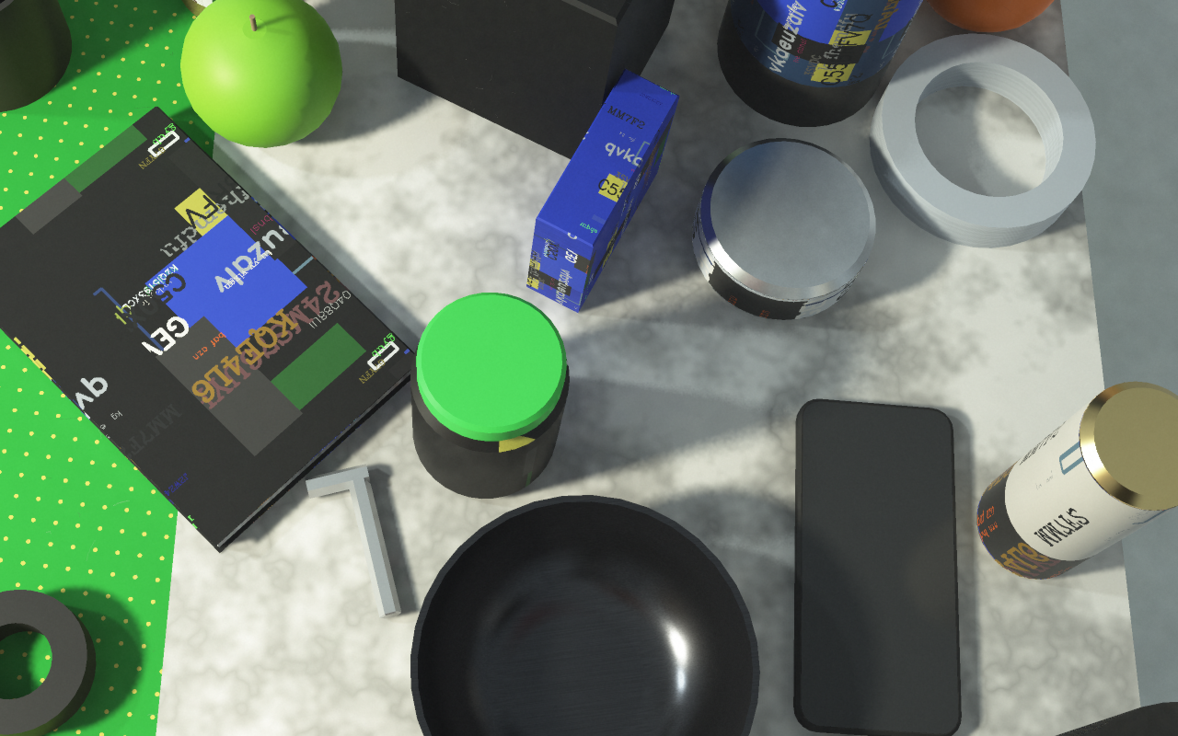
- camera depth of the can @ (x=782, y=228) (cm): 74
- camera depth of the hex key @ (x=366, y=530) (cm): 70
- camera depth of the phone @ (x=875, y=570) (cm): 72
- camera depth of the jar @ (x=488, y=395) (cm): 64
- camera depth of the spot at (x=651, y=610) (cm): 70
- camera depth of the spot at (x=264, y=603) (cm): 70
